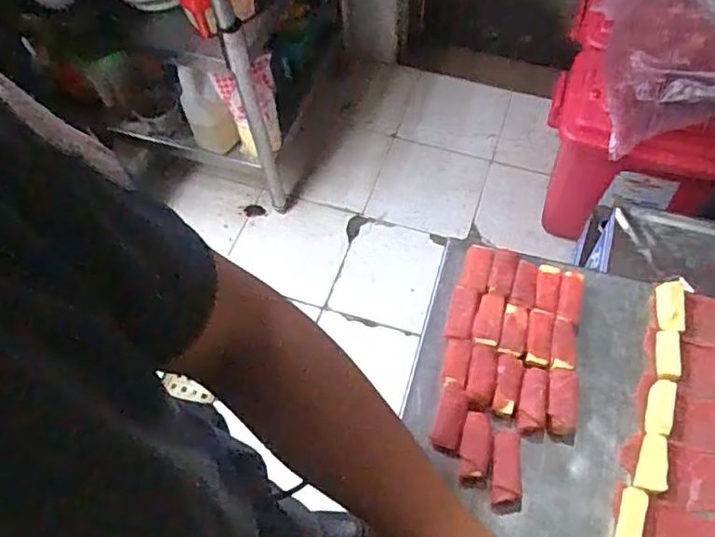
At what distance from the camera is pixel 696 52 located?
105.0 cm

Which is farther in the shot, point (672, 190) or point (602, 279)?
point (672, 190)

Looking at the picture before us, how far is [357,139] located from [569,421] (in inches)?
67.17

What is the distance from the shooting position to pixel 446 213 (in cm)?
171.4

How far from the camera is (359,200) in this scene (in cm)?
181.0

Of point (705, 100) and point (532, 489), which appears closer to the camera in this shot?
point (532, 489)

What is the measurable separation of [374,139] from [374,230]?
457 mm

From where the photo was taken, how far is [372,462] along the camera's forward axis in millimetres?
393

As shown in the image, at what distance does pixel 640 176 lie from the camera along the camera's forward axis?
1307 mm

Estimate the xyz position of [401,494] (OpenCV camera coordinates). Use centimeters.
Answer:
(2.9, 14.9, 38.8)

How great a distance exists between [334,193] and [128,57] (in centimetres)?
65.8

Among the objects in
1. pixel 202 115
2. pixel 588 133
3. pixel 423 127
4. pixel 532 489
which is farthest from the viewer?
pixel 423 127

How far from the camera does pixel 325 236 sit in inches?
67.23

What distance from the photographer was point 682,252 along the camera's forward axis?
781 millimetres

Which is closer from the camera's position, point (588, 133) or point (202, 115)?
point (588, 133)

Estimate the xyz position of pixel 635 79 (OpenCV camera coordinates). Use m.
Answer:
(0.540, -0.366, 1.126)

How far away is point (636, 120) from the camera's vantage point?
3.834 ft

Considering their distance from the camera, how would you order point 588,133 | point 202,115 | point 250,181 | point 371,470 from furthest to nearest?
point 250,181
point 202,115
point 588,133
point 371,470

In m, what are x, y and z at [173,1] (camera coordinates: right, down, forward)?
(-0.393, -0.572, 1.305)

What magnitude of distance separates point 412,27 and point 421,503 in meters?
2.101

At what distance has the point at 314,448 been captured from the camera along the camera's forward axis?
0.401m

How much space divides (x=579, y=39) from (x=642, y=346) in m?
1.208

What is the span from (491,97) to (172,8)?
1042 millimetres
